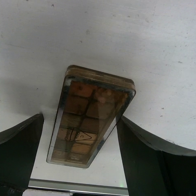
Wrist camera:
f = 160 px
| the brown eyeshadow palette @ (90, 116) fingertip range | 1.8 cm. |
